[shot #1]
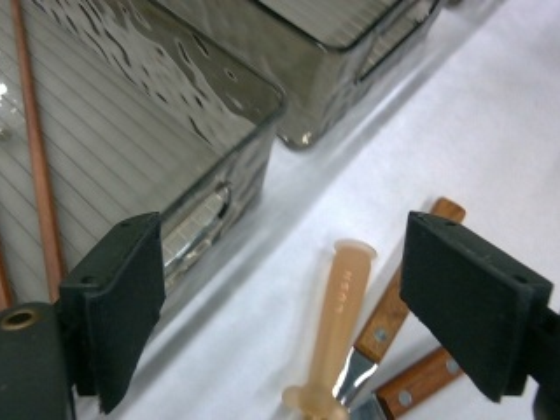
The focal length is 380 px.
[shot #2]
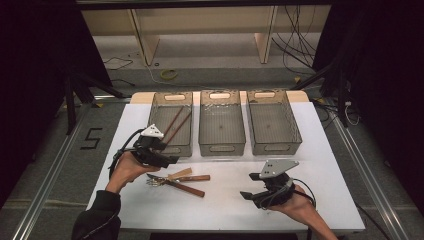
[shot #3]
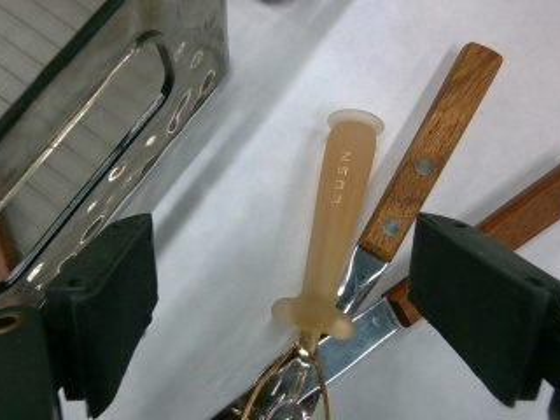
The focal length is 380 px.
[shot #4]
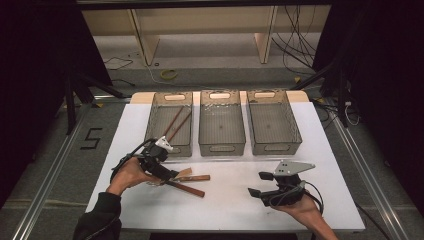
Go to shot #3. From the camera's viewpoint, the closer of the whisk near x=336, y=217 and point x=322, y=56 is the whisk near x=336, y=217.
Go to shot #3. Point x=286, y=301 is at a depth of 13.0 centimeters.
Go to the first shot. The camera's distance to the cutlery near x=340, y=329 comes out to 17.0 centimeters.
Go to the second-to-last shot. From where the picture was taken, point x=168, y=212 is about 14.4 centimeters away.
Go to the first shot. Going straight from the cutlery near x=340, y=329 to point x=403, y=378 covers 3.4 centimeters.
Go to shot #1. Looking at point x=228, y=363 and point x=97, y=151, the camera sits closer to point x=228, y=363.
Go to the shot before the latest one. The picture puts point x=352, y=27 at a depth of 16.7 centimeters.
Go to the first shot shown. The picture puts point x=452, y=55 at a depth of 27.4 centimeters.
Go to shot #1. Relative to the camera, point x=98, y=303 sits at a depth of 6.3 centimeters.
